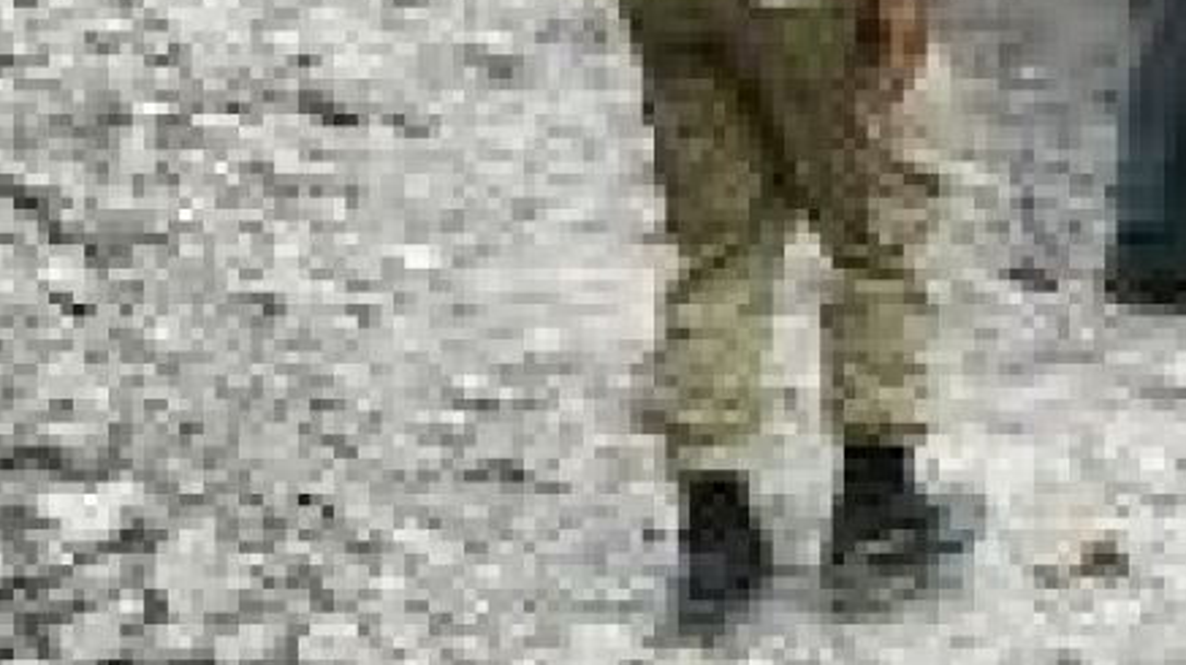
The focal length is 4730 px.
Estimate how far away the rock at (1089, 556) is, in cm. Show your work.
Edge pixels: (1041, 583), (1129, 551)
True size ≈ 15.7 cm
Size in the image = sqrt((1129 - 1041)^2 + (583 - 551)^2) = 94 px
Distance from the camera = focal length * true size / size in the image = 4730 * 15.7 / 94 = 790.0 cm
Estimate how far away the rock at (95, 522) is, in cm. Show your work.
Edge pixels: (33, 514), (145, 506)
True size ≈ 19.5 cm
Size in the image = sqrt((145 - 33)^2 + (514 - 506)^2) = 112 px
Distance from the camera = focal length * true size / size in the image = 4730 * 19.5 / 112 = 823.5 cm
